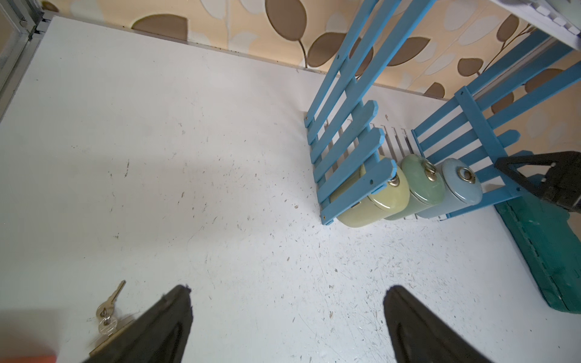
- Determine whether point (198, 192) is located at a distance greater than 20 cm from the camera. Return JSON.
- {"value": true}
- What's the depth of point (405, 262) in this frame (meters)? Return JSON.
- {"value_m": 0.355}
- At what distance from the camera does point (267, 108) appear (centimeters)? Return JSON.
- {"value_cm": 39.6}
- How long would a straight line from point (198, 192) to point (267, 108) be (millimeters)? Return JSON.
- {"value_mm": 202}
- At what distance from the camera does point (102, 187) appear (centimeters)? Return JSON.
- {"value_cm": 25.1}
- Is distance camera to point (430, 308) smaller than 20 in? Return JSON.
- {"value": true}
